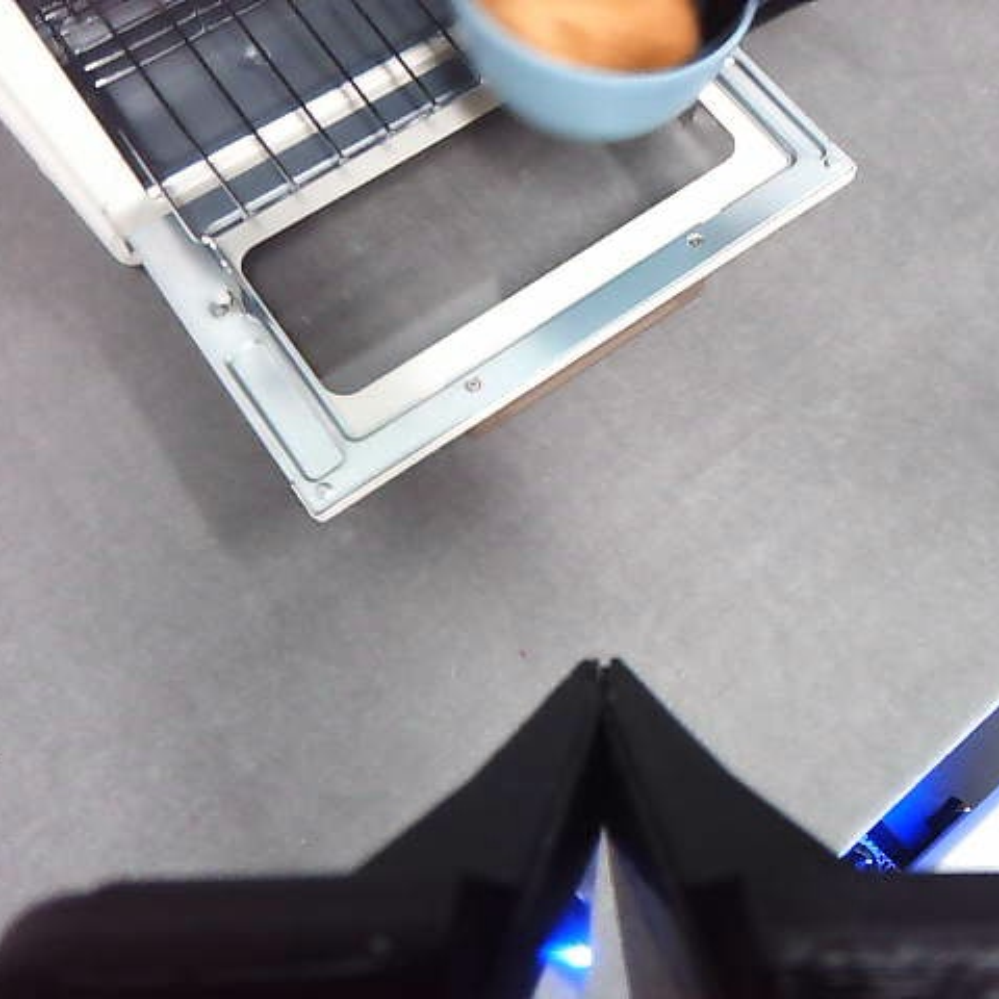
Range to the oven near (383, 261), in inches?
18.4 inches
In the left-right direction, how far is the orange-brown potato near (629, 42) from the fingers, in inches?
right 0.4 inches
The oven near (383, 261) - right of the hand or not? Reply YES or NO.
NO
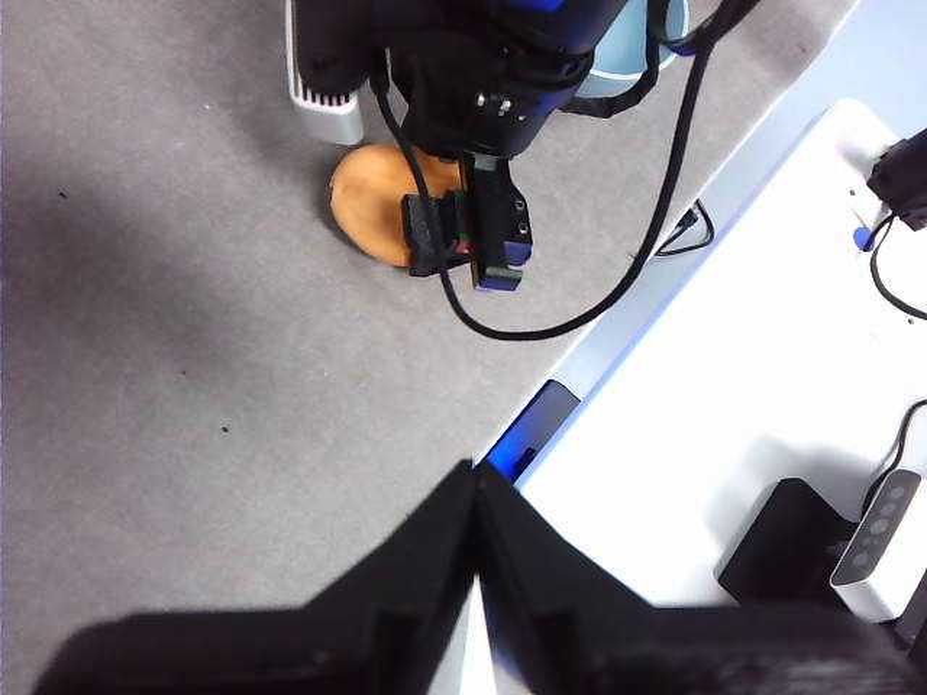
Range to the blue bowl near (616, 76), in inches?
15.7 inches
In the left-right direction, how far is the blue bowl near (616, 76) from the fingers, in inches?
right 3.3 inches
